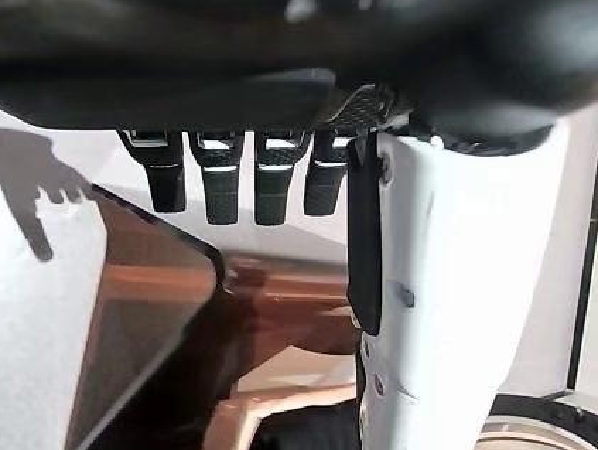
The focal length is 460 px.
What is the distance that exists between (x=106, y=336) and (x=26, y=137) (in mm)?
266

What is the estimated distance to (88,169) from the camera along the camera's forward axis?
56.0 centimetres

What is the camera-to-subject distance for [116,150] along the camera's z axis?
58.5 centimetres

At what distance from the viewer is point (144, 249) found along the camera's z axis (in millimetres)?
612

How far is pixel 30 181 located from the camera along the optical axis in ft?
1.681

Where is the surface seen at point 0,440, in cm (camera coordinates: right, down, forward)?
(-35.1, 25.4, 49.6)

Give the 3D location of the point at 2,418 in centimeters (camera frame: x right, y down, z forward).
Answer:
(-34.8, 22.7, 49.6)

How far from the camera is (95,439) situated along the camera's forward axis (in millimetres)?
510

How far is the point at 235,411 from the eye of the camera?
1.107 ft

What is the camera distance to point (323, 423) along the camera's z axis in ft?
1.192

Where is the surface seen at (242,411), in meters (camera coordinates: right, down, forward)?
(-0.042, 0.139, 0.331)

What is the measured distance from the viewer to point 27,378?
51.6 cm

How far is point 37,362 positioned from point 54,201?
0.198 metres

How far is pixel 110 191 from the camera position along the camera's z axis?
1.895ft
